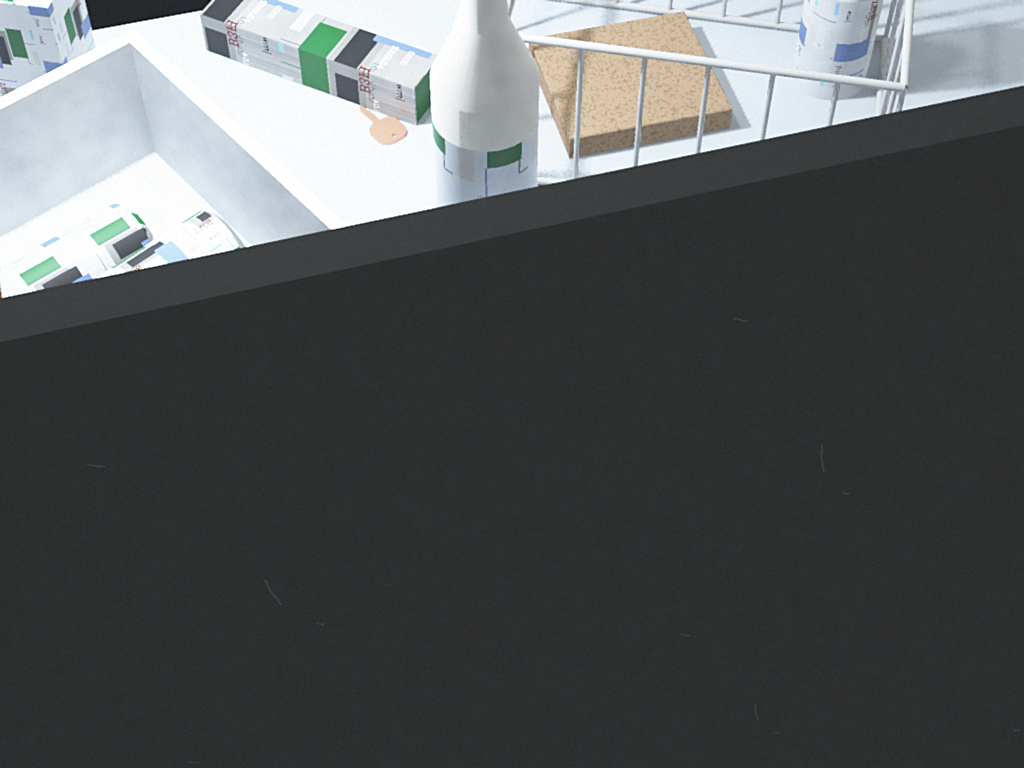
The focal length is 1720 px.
- What's the camera's distance to the key at <385, 128> (m)?
- 1.42 meters
- Estimate depth: the box at <322, 54>. [m]
- 1.41 meters
- Estimate the camera's range to point <109, 85>. [m]
- 1.32 meters
- Say the depth of point <86, 452>. [m]
- 0.65 meters
- Order point <112, 98> and point <466, 14> by distance to the camera: which is closest?
- point <466, 14>
